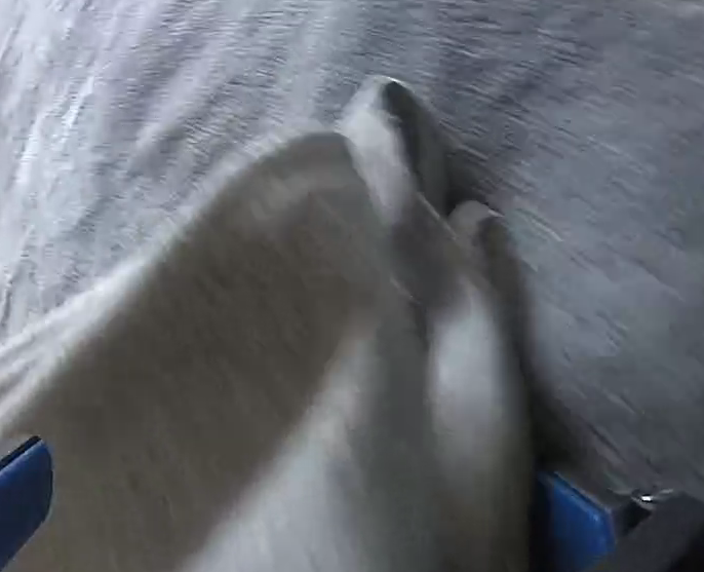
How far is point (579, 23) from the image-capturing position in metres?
0.133

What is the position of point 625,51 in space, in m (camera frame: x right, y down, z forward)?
(0.048, -0.040, 0.123)

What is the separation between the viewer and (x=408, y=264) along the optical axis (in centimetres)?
12.6

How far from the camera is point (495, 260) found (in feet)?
0.414

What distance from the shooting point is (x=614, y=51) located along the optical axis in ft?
0.410

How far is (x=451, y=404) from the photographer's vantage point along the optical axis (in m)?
0.116

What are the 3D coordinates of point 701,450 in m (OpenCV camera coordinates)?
(0.051, 0.024, 0.101)

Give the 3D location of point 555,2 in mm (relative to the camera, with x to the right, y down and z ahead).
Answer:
(40, -55, 138)

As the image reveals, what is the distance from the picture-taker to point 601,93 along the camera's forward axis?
12.7 cm

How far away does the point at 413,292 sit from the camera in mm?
124

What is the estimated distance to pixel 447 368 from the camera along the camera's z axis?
118 millimetres

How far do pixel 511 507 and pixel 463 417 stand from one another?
16mm

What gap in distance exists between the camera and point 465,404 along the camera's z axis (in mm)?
115
